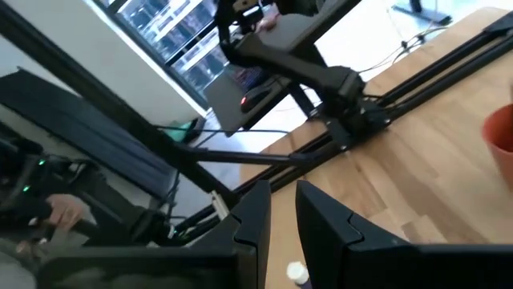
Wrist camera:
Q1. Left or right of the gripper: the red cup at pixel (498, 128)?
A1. right

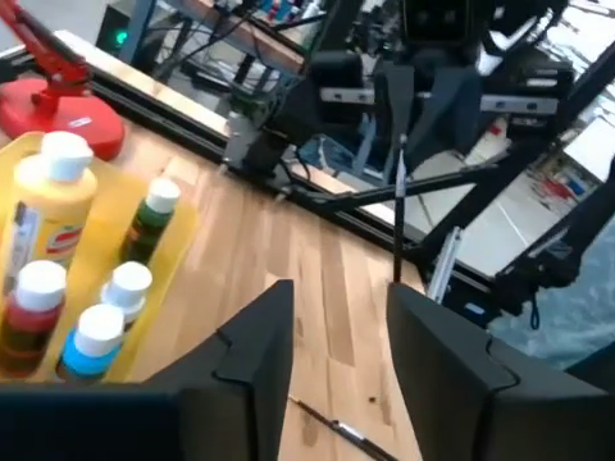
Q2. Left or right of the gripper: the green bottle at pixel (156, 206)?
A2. left

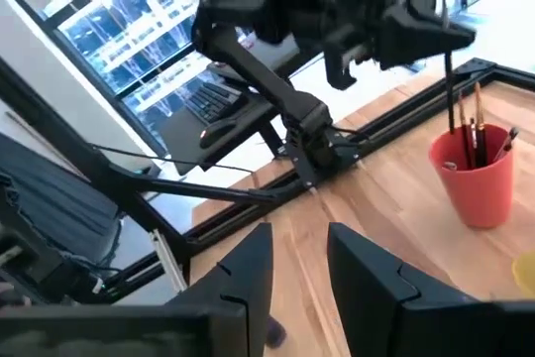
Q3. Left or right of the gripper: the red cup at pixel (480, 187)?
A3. right

